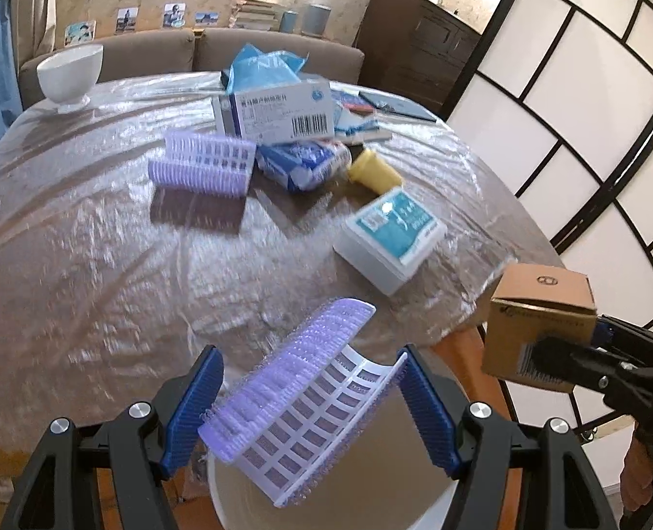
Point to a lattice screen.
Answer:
(577,108)

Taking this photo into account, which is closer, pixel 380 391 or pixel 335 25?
pixel 380 391

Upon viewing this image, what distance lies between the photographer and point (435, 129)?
1.440 ft

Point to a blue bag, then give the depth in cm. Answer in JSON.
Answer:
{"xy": [263, 67], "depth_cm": 21.8}

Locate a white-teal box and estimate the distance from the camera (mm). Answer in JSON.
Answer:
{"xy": [390, 232], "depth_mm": 184}

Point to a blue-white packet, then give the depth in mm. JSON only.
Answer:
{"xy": [306, 162], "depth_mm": 197}

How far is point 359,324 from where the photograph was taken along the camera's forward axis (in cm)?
11.0

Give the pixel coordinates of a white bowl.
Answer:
(69,76)

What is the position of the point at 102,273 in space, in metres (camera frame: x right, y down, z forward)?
(-0.126, 0.003, 0.135)

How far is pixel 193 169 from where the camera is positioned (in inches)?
6.48

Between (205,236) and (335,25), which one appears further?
(335,25)

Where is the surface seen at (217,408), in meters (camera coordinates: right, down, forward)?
(-0.034, 0.046, 0.083)

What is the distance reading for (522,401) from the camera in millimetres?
970

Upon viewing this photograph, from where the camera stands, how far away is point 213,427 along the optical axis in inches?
3.03

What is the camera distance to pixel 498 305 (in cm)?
13.2

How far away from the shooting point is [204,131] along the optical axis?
23.4 cm

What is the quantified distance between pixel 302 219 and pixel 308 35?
180.0cm

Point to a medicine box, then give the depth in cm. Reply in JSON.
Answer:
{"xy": [276, 112], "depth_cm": 20.1}

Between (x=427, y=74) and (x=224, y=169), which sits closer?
(x=224, y=169)

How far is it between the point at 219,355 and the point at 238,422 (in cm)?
3.0

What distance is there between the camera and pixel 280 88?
192mm

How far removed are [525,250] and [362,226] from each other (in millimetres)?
242

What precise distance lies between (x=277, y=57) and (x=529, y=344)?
28.9cm
